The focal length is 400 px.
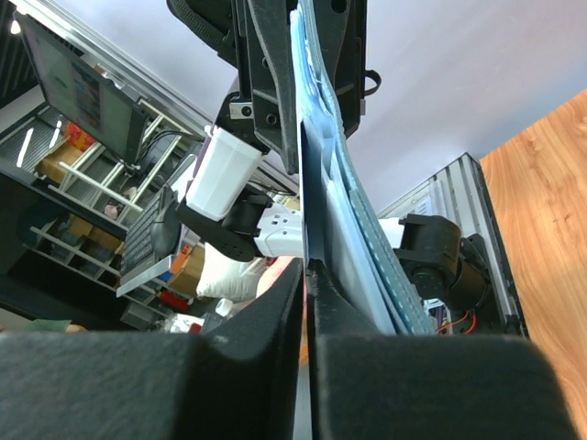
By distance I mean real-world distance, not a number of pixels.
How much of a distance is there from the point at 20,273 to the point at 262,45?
486.9 cm

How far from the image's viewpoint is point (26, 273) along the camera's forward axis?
420.0 cm

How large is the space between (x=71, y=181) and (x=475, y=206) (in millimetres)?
4277

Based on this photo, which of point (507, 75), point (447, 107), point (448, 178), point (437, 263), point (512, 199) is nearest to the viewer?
point (437, 263)

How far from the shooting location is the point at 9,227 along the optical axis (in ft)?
13.757

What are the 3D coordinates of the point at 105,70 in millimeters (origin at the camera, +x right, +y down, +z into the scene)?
(-328, -264, 713)

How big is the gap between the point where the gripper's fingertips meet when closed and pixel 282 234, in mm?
368

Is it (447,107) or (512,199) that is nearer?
(512,199)

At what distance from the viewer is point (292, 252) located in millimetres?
528

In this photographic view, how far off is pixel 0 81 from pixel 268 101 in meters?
4.787

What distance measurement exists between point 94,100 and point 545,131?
0.718 metres

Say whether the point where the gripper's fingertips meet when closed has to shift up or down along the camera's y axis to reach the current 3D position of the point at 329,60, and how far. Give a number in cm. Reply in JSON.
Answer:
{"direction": "up", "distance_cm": 9.0}

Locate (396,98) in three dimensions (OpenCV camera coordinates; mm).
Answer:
(180, -211, 672)

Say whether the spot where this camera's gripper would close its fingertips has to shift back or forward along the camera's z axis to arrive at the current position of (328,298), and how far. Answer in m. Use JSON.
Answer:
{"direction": "back", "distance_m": 0.049}

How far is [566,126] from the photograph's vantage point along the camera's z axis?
55.4 centimetres

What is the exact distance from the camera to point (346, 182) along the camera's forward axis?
0.110 meters

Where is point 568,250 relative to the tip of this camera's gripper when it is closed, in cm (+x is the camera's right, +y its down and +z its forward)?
(32.4, 1.8, 29.7)

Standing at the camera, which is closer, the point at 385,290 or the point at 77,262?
the point at 385,290

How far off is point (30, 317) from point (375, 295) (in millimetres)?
4314

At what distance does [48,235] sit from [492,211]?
479.5 cm

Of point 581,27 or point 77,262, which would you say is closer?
point 581,27

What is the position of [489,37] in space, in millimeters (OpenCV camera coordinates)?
(300, -280, 577)

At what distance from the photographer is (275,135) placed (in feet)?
0.700

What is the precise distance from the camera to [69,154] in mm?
4090

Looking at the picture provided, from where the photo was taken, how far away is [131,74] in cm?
71.3

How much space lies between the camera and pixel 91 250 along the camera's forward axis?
461.5cm

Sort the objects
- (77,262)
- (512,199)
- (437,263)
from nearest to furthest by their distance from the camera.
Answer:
(437,263) < (512,199) < (77,262)
